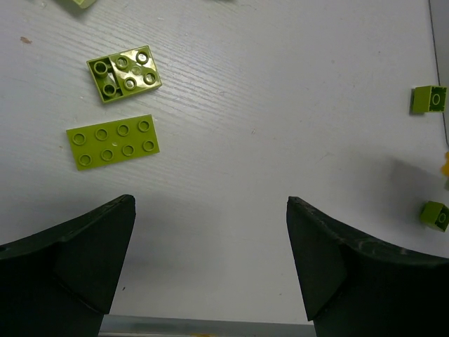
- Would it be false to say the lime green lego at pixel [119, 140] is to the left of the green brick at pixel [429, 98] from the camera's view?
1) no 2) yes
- 1) no
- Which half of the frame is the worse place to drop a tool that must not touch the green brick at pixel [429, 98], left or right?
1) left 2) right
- 2) right
